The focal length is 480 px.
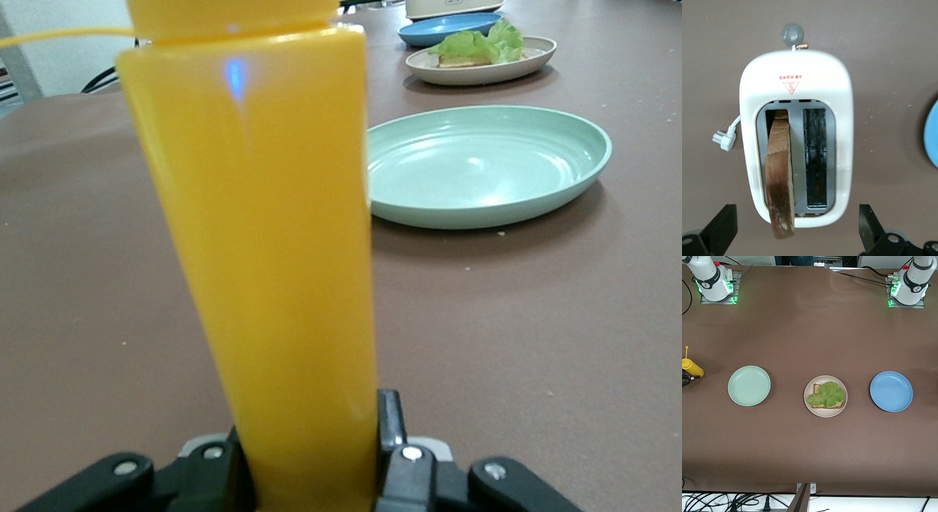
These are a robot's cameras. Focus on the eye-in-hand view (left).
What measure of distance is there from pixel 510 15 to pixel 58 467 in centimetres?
114.7

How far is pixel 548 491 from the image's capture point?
101 millimetres

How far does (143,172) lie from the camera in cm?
49.6

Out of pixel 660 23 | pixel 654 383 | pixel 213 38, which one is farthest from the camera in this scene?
pixel 660 23

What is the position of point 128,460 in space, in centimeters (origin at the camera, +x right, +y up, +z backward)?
(-5.0, -4.9, -11.5)

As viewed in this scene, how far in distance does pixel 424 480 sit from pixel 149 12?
104 mm

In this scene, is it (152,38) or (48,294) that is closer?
(152,38)

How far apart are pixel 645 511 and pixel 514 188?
219 millimetres

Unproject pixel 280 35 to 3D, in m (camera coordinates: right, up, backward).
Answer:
(-0.009, 0.031, -0.067)

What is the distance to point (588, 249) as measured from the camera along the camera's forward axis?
0.257 m

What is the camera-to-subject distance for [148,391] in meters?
0.224

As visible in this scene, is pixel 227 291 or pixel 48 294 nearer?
pixel 227 291

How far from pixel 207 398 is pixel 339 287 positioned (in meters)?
0.150

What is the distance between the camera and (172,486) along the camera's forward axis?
4.47 inches

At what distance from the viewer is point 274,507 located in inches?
4.88

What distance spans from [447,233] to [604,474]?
0.548 ft

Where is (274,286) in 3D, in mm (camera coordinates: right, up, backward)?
(-11, -5, -83)

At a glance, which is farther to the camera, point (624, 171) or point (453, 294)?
point (624, 171)

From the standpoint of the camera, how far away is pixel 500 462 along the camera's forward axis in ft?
0.358

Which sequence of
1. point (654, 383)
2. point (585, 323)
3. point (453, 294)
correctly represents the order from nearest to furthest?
1. point (654, 383)
2. point (585, 323)
3. point (453, 294)

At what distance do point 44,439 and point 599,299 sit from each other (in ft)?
0.847

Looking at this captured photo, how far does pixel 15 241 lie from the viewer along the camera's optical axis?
39.6 centimetres

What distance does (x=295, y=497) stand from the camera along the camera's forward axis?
120 mm
